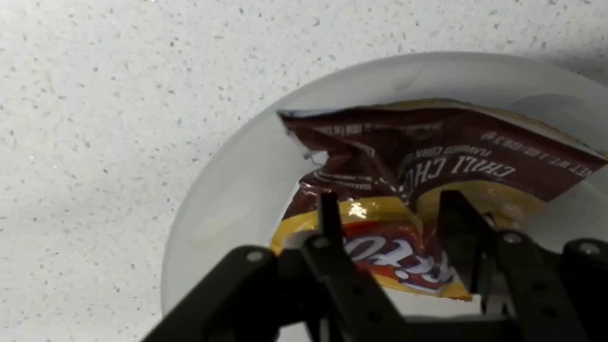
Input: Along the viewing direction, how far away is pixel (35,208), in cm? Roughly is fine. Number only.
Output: 26
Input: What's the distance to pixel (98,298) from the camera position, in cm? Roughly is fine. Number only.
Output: 28
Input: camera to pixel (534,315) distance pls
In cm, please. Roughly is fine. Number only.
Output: 9
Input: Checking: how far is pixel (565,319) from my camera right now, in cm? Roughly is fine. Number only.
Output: 8
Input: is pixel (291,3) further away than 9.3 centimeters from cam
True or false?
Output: true
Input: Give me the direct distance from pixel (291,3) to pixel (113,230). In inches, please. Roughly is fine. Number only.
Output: 6
